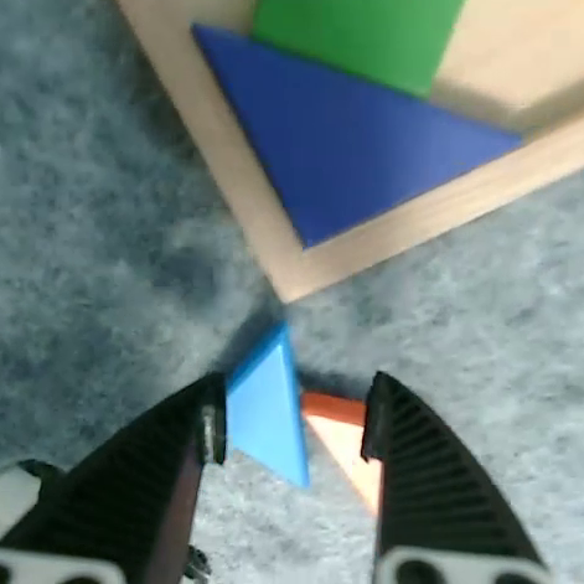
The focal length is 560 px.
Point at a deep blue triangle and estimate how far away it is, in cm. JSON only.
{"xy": [347, 146], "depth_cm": 11.0}
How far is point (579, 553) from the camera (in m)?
0.16
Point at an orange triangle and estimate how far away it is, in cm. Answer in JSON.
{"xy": [336, 419], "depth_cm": 13.6}
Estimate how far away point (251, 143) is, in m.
0.11
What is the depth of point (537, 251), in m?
0.13
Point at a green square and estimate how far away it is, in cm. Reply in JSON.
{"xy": [383, 35], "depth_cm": 10.1}
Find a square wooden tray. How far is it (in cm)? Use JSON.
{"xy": [548, 63], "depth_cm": 10.9}
